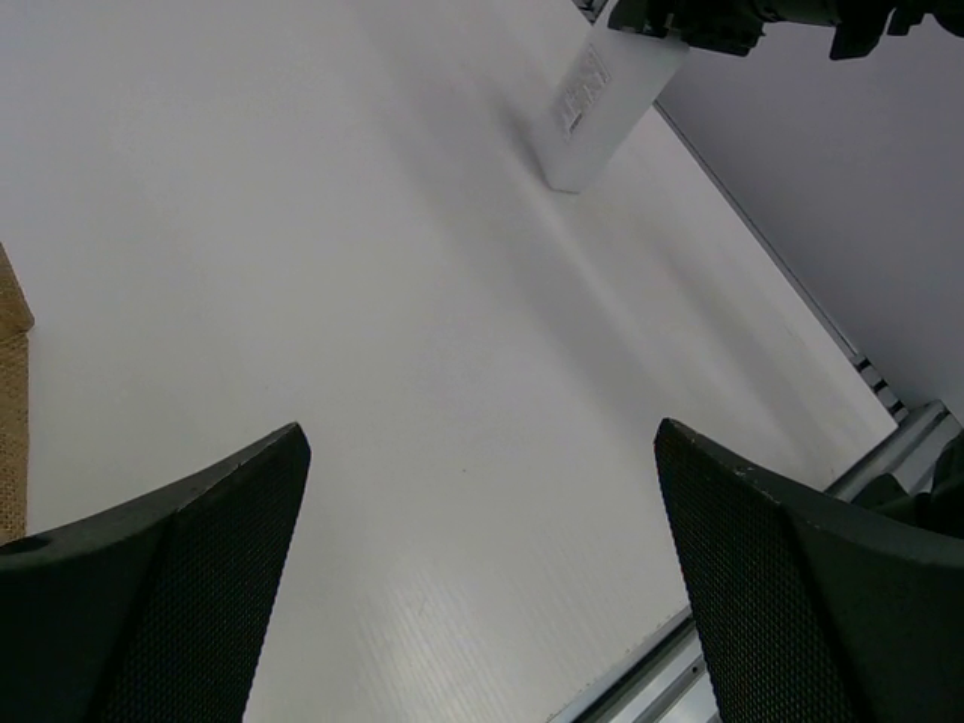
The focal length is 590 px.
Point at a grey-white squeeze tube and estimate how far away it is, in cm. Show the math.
Position in the image: (621, 68)
Opposite edges: (542, 172), (643, 36)
Size in pixels = sqrt((643 - 542)**2 + (172 - 36)**2) = 169 px
Actual size ~ 14.7 cm
Distance = focal length * actual size / size in pixels = 590 * 14.7 / 169 = 51.3 cm
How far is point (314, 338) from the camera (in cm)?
36.7
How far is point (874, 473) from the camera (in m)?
0.563
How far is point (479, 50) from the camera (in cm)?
61.4
